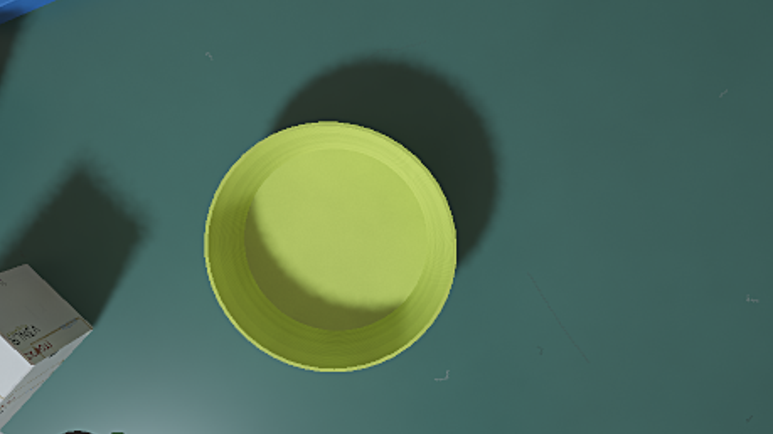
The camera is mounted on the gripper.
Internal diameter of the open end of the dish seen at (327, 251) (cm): 9.7 centimeters
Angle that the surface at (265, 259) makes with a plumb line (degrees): 90°
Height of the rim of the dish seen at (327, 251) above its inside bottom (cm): 2.2 centimeters
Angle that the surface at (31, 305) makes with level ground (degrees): 90°
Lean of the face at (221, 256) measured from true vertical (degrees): 22°
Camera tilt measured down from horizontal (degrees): 82°
